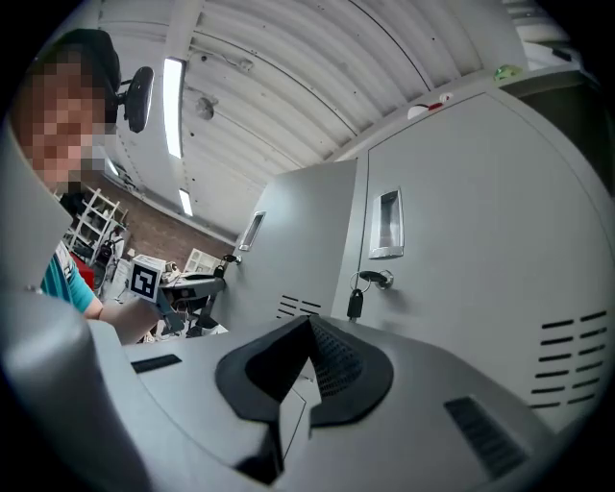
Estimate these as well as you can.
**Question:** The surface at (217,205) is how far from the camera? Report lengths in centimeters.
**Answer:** around 296.3 centimeters

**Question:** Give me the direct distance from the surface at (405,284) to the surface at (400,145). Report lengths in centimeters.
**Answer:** around 23.1 centimeters

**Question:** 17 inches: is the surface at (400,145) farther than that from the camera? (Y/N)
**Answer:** N

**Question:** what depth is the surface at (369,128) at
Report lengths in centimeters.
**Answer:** around 99.0 centimeters

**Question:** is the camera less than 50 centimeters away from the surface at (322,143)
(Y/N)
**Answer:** N

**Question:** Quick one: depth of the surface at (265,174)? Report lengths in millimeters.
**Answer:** around 1855 millimeters

